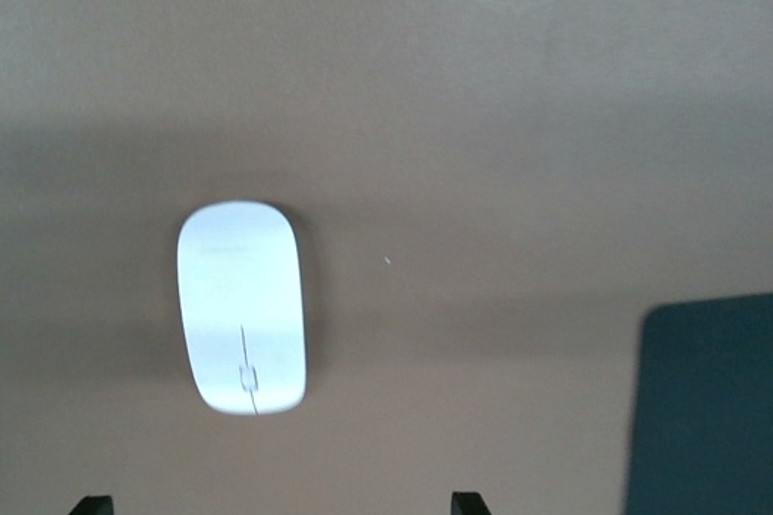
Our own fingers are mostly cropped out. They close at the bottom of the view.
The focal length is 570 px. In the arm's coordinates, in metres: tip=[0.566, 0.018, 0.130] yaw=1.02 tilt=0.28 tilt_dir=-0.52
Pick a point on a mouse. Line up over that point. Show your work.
Mouse: at (245, 307)
Going straight down, the gripper lands at: (297, 328)
Offset right in the picture: about -0.023 m
Offset up in the picture: about 0.011 m
Picture right, in the arm's axes = (cos(yaw), sin(yaw)) = (cos(1.02), sin(1.02)) = (0.523, 0.852)
Picture up, in the arm's axes = (-sin(yaw), cos(yaw)) = (-0.852, 0.523)
Move = offset right * picture right + offset up * picture up = -0.023 * (0.523, 0.852) + 0.011 * (-0.852, 0.523) = (-0.021, -0.014) m
Target = tip + move = (0.566, 0.018) + (-0.021, -0.014) = (0.545, 0.004) m
Length of the move = sqrt((-0.021)^2 + (-0.014)^2) = 0.025 m
Already lined up (within 0.02 m)? 0.025 >= 0.02, so no
